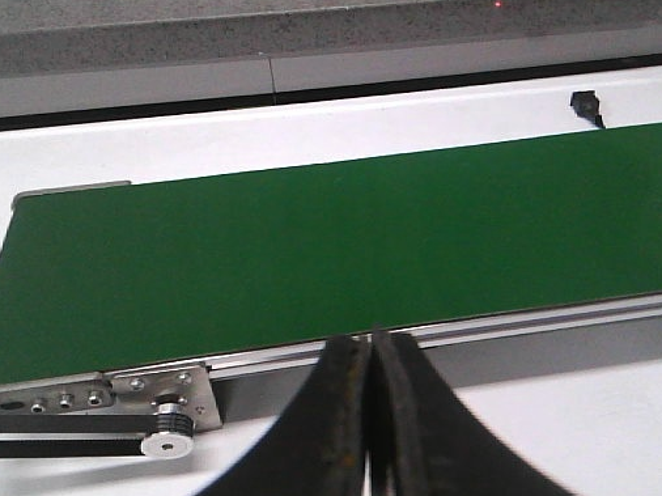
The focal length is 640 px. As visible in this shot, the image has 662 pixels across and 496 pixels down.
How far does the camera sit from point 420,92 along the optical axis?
2.068ft

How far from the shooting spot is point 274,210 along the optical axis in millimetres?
423

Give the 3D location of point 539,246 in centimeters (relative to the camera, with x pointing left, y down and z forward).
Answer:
(-12.8, -0.1, 38.7)

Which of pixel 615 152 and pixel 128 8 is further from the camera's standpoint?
pixel 128 8

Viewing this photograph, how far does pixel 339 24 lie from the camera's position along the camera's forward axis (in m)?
0.56

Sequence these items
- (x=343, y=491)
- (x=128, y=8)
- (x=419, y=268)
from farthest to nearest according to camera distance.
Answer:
(x=128, y=8) > (x=419, y=268) > (x=343, y=491)

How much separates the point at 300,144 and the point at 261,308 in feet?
0.81

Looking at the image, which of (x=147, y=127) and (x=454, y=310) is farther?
(x=147, y=127)

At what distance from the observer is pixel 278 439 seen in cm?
8.2

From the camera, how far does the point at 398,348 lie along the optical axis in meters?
0.11

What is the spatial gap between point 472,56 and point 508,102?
5.7cm

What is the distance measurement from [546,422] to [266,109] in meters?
0.39

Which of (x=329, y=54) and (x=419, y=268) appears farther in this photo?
(x=329, y=54)

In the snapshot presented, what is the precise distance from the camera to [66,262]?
404 millimetres

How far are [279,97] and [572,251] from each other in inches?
13.75

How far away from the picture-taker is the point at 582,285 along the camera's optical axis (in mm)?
364

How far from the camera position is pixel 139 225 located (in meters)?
0.42

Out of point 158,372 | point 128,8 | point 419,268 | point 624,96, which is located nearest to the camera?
point 158,372

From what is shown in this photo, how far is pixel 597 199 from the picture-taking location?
411mm

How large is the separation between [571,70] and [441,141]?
0.579 ft

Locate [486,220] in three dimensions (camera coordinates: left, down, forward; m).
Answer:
(-0.099, -0.018, 0.404)

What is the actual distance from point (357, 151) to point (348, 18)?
0.12 m

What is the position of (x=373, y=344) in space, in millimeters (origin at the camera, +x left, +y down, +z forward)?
(-8, 17, 115)
